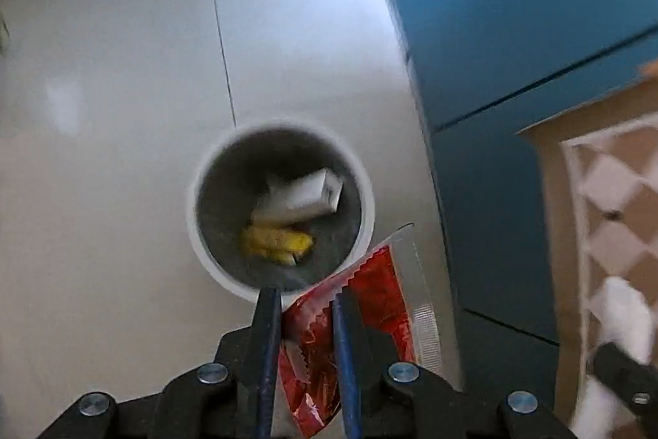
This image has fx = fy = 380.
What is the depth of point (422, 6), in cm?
60.0
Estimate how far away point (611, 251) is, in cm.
27.2
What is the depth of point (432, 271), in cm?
77.5
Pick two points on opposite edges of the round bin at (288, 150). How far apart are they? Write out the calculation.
Physical size: about 24.4 cm
Edge pixels: (198, 257), (355, 155)
Size in pixels = sqrt((355 - 198)^2 + (257 - 155)^2) = 187 px
